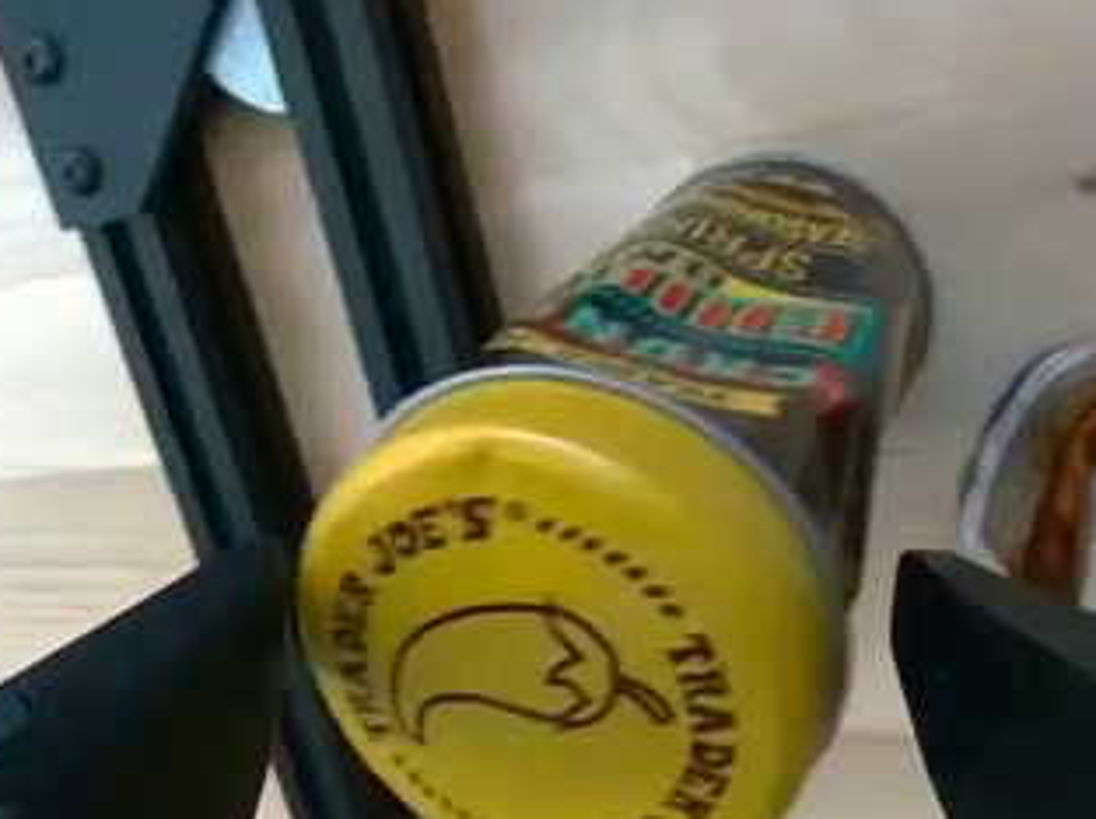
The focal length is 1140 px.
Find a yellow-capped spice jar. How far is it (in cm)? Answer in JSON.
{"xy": [579, 572], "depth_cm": 8.7}
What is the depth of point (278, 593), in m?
0.10
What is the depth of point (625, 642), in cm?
8.8
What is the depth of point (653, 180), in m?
0.19
